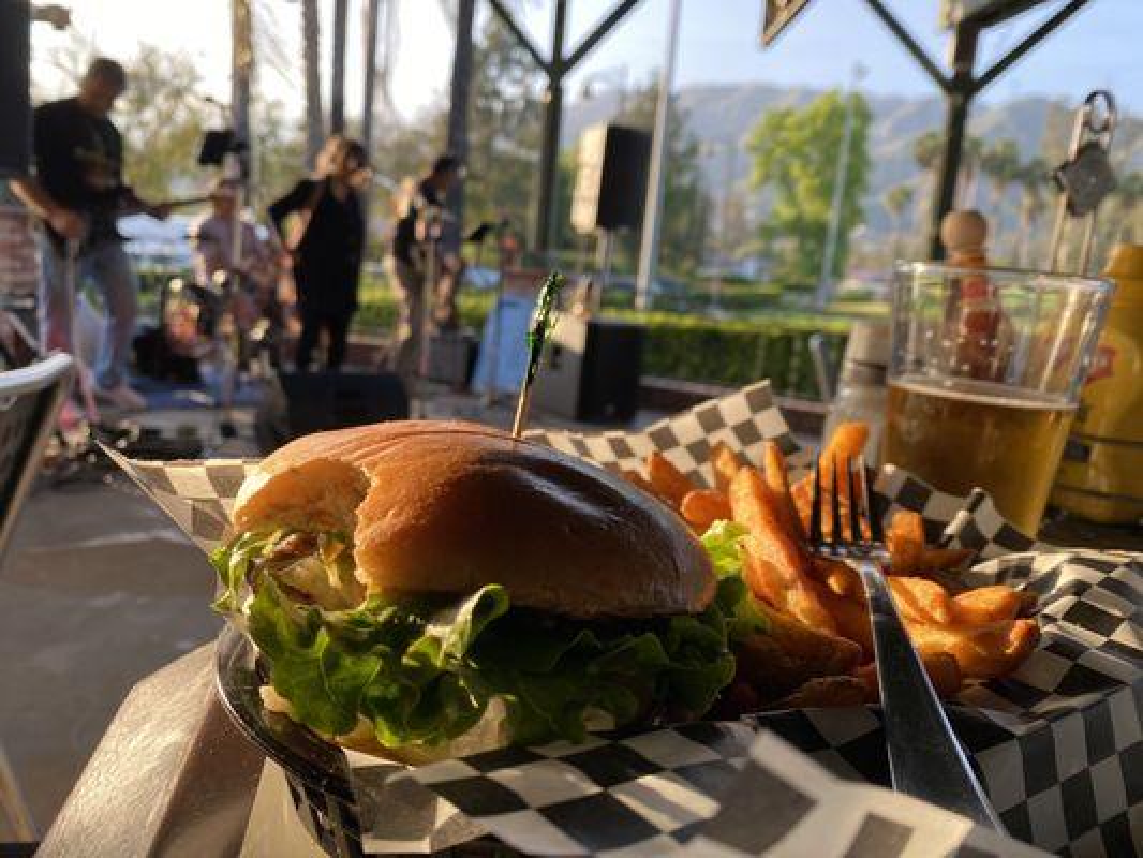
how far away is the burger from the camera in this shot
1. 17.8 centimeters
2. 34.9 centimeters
2.
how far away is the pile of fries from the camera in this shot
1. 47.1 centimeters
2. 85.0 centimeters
1.
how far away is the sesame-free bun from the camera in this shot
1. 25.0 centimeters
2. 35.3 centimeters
2.
